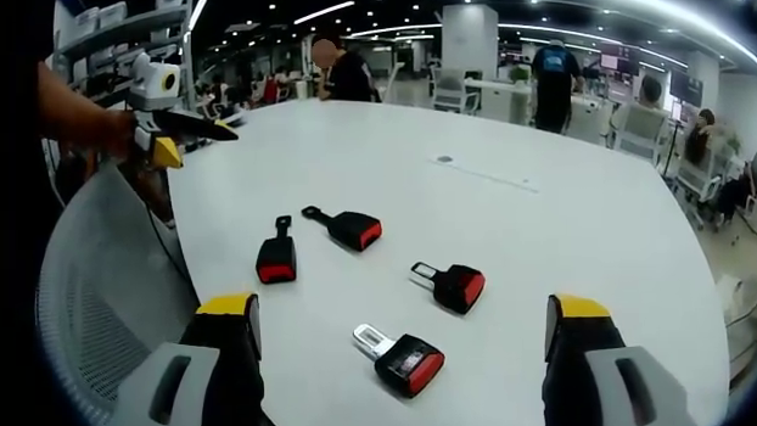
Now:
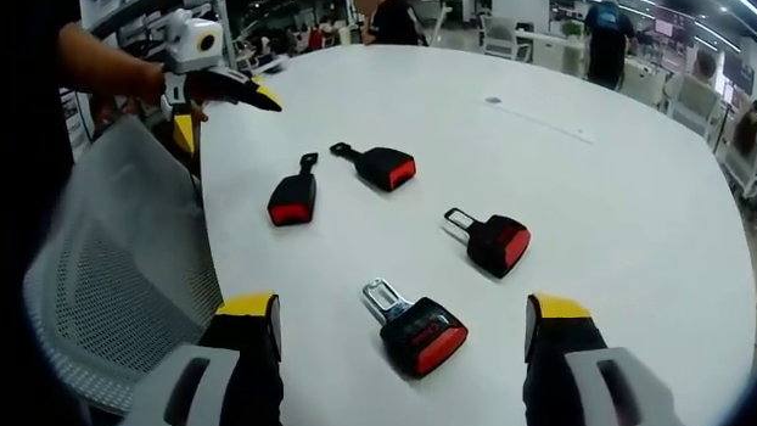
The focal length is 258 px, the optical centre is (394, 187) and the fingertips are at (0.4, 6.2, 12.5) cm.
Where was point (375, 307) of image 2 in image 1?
[365, 347]
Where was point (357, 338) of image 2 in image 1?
[351, 374]
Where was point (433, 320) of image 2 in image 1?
[417, 350]
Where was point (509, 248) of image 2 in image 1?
[468, 290]
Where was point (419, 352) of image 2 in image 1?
[408, 376]
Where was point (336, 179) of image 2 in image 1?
[311, 240]
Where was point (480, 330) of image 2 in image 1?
[452, 356]
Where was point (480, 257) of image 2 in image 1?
[444, 299]
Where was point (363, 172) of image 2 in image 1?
[335, 234]
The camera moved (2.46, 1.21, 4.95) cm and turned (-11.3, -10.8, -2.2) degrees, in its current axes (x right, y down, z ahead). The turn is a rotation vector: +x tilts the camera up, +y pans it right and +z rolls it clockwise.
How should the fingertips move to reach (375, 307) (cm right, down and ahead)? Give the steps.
In image 1: (365, 347)
Lens distortion: too large to triangulate
Estimated depth ≈ 19.1 cm
Right of the camera ≈ -1.5 cm
Down from the camera ≈ 9.6 cm
From the fingertips = (right, down, depth) - fingertips = (-1.5, 9.6, 19.1) - (0.4, 6.2, 12.5) = (-1.9, 3.4, 6.6) cm
Would the fingertips close on that exact spot? no
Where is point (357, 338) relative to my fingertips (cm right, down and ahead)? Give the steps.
In image 1: (351, 374)
Lens distortion: too large to triangulate
Estimated depth ≈ 17.6 cm
Right of the camera ≈ -2.9 cm
Down from the camera ≈ 11.9 cm
From the fingertips = (right, down, depth) - fingertips = (-2.9, 11.9, 17.6) - (0.4, 6.2, 12.5) = (-3.3, 5.7, 5.1) cm
Would the fingertips close on that exact spot? no
